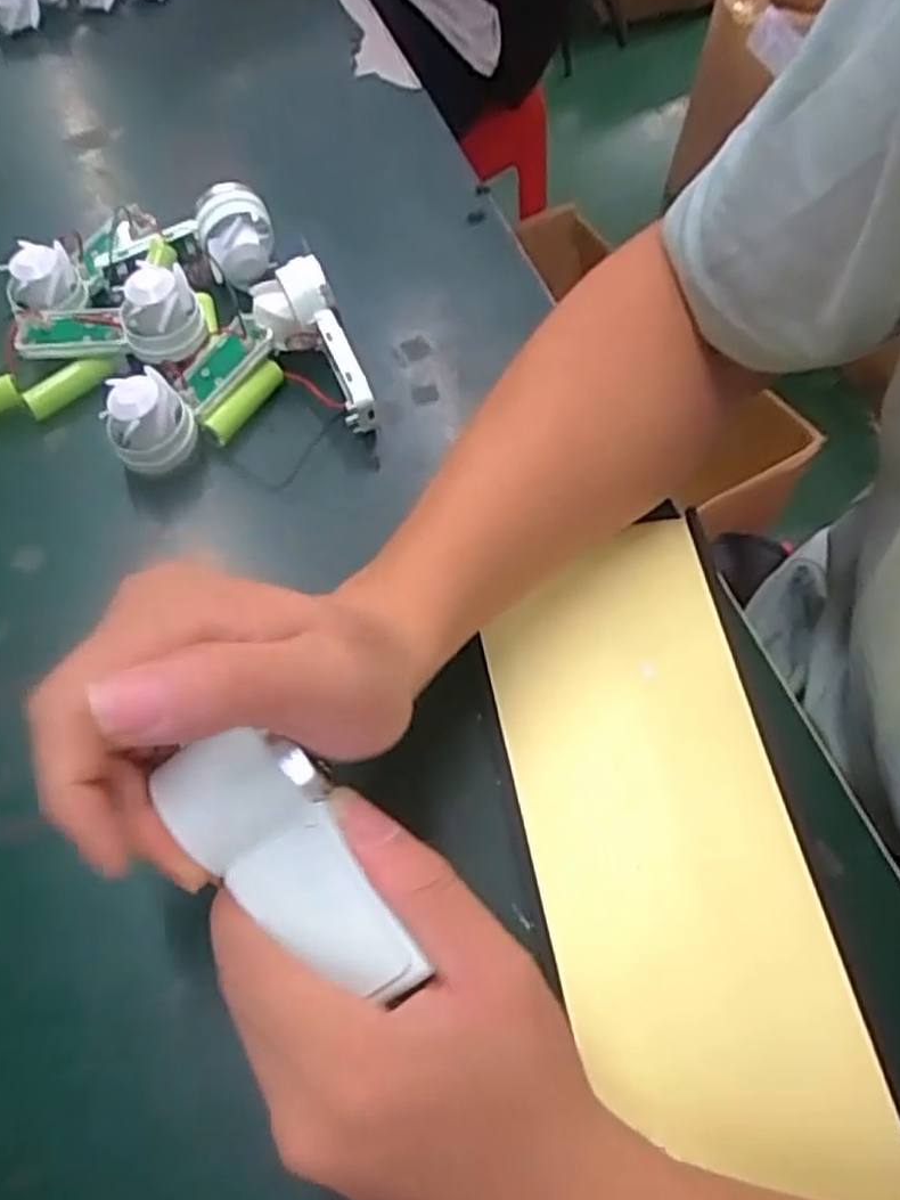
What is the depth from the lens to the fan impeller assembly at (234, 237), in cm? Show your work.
Opposite edges: (234, 181), (234, 290)
Physical size parallel to the image plane ≈ 5.7 cm
Apparent size = 290 − 181 = 109 px
Focal length ≈ 820 px
Depth = focal length × physical size / apparent size = 820 × 5.7 / 109 = 42.9 cm
